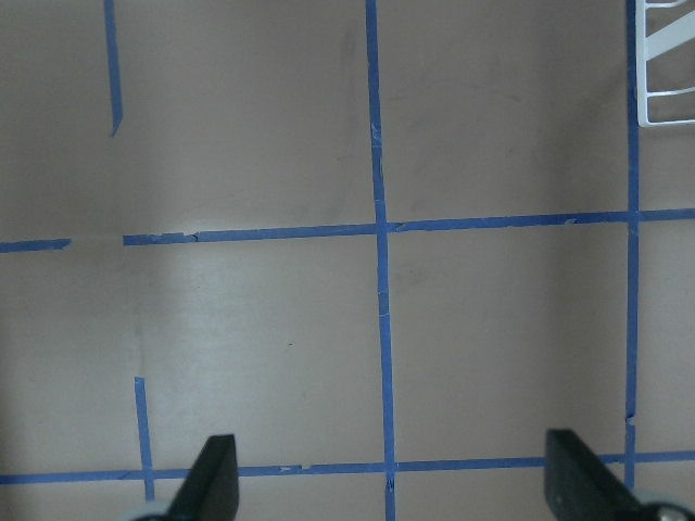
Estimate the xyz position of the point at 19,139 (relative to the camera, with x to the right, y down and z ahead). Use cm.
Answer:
(-31.8, -11.7, 48.3)

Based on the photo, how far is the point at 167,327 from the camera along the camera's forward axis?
0.498m

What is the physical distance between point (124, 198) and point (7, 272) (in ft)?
0.465

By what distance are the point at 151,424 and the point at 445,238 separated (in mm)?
348

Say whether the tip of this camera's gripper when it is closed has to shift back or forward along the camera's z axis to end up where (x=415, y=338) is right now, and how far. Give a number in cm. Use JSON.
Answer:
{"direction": "forward", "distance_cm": 33.4}

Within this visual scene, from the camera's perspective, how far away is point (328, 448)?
1.664 ft

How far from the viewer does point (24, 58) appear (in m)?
0.476

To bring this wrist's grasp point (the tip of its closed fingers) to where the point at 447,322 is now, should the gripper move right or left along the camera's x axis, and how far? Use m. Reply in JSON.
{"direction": "right", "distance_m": 0.084}

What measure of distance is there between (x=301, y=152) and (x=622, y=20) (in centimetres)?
31.9

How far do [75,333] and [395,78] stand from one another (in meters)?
0.399

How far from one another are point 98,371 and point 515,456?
16.73 inches

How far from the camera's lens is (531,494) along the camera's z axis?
50.7 centimetres

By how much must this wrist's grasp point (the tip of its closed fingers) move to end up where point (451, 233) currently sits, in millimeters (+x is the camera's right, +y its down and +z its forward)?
(85, -83, 323)

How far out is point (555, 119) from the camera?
18.49 inches

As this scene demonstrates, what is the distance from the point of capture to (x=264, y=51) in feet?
1.541

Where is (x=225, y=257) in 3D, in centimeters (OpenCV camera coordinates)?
(-12.1, -0.3, 49.0)

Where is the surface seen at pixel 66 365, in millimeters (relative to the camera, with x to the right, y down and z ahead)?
(-283, 105, 505)

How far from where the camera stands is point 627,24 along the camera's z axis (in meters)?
0.459

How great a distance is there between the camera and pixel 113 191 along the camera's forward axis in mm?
486

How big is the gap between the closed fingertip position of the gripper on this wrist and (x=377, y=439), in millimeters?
366

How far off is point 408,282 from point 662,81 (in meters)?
0.298

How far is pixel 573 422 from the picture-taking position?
0.499 m
